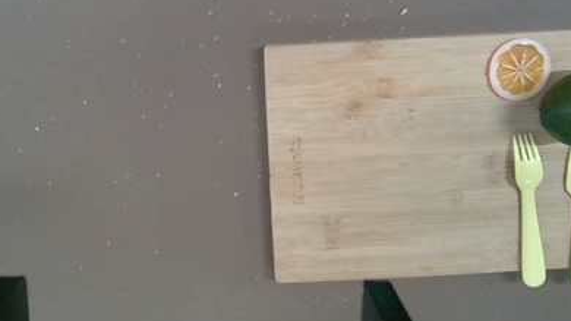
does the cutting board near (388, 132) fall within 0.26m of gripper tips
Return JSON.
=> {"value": false}
